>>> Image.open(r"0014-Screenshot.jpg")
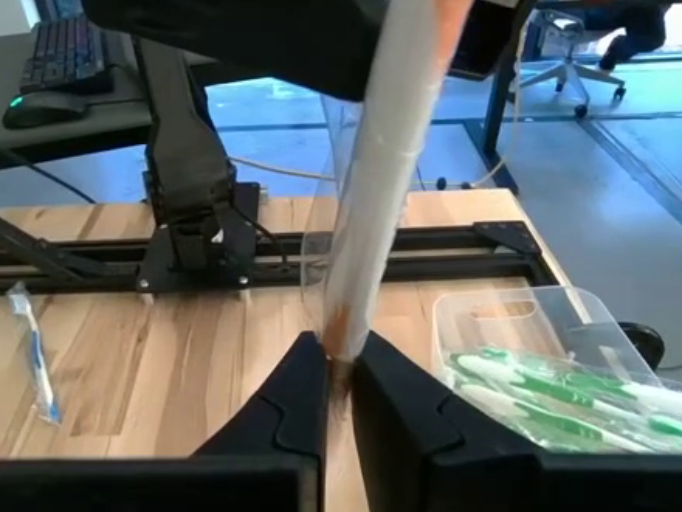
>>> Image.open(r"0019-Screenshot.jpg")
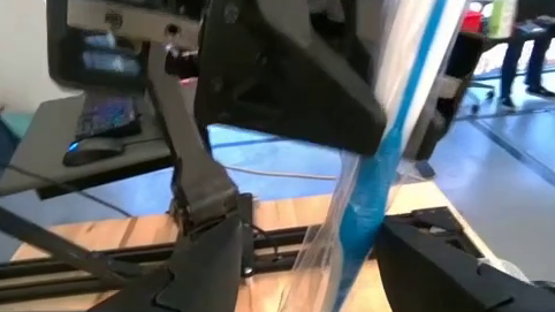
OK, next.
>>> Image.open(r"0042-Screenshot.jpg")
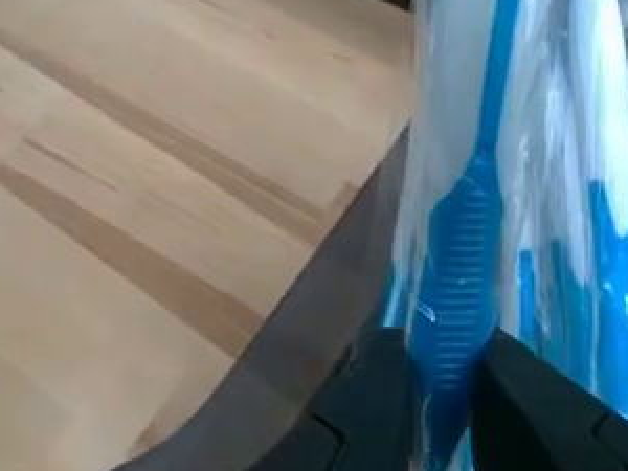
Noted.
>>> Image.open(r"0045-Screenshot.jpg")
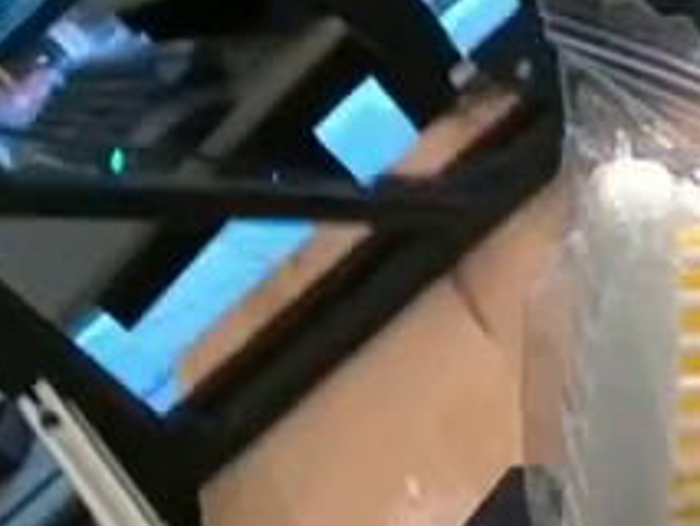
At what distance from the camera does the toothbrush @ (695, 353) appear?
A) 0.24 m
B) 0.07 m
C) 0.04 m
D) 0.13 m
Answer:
B)
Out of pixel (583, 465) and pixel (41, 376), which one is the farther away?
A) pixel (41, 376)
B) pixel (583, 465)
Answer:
A)
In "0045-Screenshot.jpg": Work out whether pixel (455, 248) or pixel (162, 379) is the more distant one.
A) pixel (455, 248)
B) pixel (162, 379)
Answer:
B)
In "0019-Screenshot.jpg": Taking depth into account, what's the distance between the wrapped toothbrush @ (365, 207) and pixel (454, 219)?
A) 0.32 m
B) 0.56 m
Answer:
B)
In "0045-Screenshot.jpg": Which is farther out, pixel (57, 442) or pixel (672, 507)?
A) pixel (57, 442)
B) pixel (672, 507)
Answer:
A)
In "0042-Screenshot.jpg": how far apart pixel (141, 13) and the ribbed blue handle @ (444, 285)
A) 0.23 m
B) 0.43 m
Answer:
A)
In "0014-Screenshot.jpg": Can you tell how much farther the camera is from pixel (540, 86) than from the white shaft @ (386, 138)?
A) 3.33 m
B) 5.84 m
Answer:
A)
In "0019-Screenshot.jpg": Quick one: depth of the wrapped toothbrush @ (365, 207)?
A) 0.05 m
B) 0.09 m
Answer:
B)
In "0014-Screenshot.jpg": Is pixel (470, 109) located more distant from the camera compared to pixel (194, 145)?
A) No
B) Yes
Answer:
B)
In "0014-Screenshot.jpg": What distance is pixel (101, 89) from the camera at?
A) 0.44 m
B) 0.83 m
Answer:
B)
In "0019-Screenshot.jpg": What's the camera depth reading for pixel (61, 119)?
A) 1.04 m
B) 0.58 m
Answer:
A)
